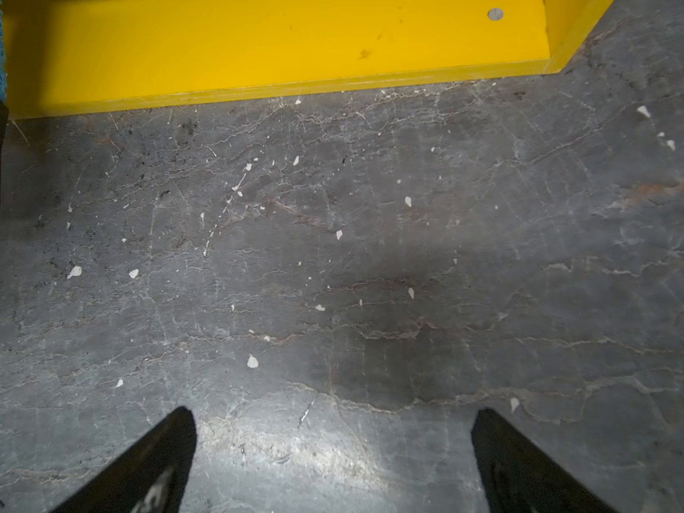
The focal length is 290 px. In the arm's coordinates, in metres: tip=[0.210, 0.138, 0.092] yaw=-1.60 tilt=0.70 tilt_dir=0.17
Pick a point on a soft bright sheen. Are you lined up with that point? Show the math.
Soft bright sheen: at (321, 453)
Going straight down, the gripper lands at: (361, 377)
Offset right in the image: about -0.025 m
Offset up in the image: about -0.041 m
Image right, in the arm's axes = (cos(yaw), sin(yaw)) = (cos(-1.60), sin(-1.60)) = (-0.029, -1.000)
Image up, in the arm's axes = (-sin(yaw), cos(yaw)) = (1.000, -0.029)
Move = offset right * image right + offset up * image up = -0.025 * (-0.029, -1.000) + (-0.041) * (1.000, -0.029) = (-0.040, 0.026) m
Goal = tip + move = (0.210, 0.138) + (-0.040, 0.026) = (0.170, 0.164) m
Length of the move = sqrt((-0.040)^2 + 0.026^2) = 0.048 m
Lined up (within 0.02 m)? 0.048 >= 0.02, so no
